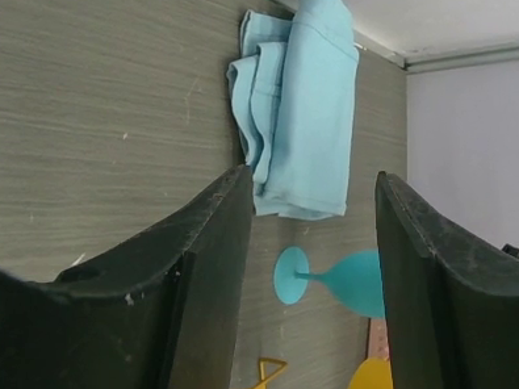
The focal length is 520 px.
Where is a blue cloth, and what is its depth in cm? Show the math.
Position in the image: (291, 83)
Edges: (281, 214), (297, 12)
Size in pixels = sqrt((297 - 281)**2 + (214 - 12)**2) = 203 px
True size ~ 26.2 cm
Depth = focal length * true size / size in pixels = 520 * 26.2 / 203 = 67.1 cm
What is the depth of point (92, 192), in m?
0.467
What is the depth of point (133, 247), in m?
0.087
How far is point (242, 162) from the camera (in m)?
0.631
